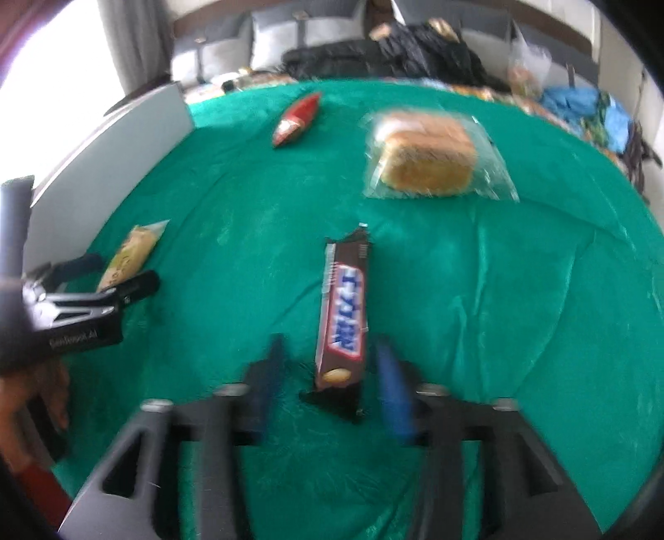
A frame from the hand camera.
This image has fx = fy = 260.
depth of pixel (x=143, y=120)
Roughly is fine. Tell me briefly.
Answer:
Roughly 23 cm from the viewpoint.
Depth of the brown chocolate bar at (x=342, y=316) from the viewer? Roughly is fine. Tell me briefly.
Answer:
11 cm or so.
If I'm looking through this camera, how far away is pixel (x=256, y=250)? Roughly is fine. Tell me briefly.
Answer:
Close to 17 cm.
Pixel (x=482, y=351): more than 7 cm from the lens or not?
Answer:
Yes
Let me know the depth of pixel (x=384, y=146). Roughly is fine. Tell me briefly.
Answer:
About 17 cm.
Who's closer to the camera, pixel (x=342, y=187) or pixel (x=337, y=451)? Tell me briefly.
Answer:
Pixel (x=337, y=451), it seems.
